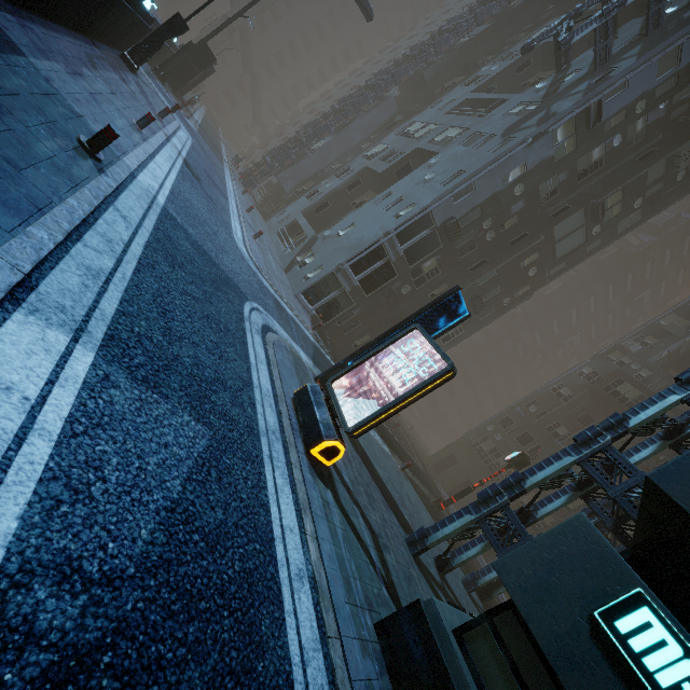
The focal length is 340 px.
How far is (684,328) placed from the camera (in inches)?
1254

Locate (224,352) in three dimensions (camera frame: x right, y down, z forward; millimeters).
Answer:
(-2212, 129, 6348)

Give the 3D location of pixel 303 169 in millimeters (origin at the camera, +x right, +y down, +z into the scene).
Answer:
(-3668, -15480, 30484)

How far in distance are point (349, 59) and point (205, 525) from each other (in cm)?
8852

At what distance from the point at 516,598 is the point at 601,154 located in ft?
86.0

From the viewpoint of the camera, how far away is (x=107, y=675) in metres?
2.07

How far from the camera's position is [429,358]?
88.7 ft

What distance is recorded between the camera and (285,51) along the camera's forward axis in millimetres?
65312

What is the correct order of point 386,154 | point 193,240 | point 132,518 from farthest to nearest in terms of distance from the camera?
point 386,154, point 193,240, point 132,518

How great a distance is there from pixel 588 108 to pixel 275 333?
64.8 ft

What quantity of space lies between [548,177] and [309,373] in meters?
18.1

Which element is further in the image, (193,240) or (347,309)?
(347,309)

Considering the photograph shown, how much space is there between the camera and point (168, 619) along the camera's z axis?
259 centimetres

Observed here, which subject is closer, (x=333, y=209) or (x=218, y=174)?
(x=218, y=174)

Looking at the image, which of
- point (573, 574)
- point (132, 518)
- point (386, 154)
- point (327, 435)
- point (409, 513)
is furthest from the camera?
point (386, 154)

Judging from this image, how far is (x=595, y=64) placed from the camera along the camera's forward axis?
712 inches

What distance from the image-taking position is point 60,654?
194 cm

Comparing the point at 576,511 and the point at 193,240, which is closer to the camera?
the point at 193,240

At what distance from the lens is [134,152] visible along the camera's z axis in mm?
8406

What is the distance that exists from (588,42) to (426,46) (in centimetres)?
1304

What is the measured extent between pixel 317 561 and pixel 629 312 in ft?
220

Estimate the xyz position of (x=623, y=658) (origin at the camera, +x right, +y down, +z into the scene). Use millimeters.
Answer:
(3148, 3537, 3896)

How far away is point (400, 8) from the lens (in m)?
66.7
